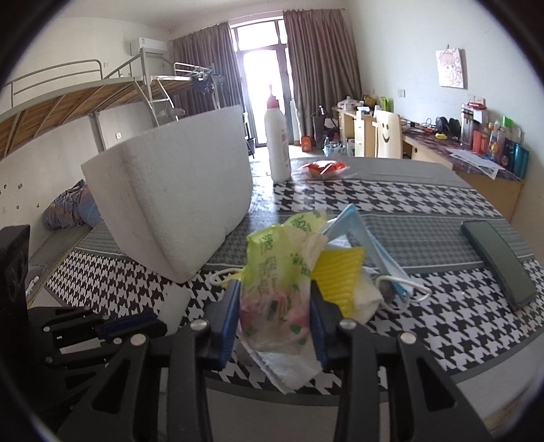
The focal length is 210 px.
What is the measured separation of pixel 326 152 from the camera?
8.001ft

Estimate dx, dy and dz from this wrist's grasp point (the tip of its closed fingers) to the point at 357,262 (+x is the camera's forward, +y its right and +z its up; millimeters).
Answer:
(11, 60, 14)

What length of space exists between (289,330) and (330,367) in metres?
0.037

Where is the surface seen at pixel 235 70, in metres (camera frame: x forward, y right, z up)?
(2.813, -0.648, 2.828)

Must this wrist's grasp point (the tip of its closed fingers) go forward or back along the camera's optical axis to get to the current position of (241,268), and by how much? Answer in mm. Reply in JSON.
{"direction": "forward", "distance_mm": 95}

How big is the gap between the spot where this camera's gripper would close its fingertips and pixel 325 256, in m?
0.050

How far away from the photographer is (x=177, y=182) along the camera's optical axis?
16.9cm

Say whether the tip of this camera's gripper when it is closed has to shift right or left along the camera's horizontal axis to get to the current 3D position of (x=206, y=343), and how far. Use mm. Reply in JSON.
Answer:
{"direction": "left", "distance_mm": 27}

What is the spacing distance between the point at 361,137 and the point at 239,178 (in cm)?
174.3

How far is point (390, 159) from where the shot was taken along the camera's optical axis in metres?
0.467

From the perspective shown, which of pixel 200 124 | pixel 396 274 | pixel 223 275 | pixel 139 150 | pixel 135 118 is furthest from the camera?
pixel 135 118

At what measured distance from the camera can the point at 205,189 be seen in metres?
0.208

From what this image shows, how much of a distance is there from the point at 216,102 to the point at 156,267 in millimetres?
3528

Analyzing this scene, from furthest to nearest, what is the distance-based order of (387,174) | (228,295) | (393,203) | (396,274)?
(387,174), (393,203), (396,274), (228,295)

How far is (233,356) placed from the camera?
0.467 ft

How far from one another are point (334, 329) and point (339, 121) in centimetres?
312.7

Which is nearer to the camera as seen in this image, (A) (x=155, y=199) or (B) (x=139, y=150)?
(B) (x=139, y=150)

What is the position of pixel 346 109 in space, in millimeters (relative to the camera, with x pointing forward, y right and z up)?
(2217, 944, 1560)

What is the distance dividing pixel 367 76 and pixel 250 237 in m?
3.503

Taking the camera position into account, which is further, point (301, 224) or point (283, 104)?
point (283, 104)

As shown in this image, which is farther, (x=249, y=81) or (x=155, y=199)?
(x=249, y=81)

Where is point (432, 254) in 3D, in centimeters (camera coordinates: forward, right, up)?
(19.3, 19.0, -2.7)

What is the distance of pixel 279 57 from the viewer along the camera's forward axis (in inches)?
107.79

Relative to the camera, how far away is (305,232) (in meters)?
0.121

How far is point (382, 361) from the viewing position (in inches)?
2.37

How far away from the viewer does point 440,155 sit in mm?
523

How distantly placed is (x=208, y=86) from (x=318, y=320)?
3241mm
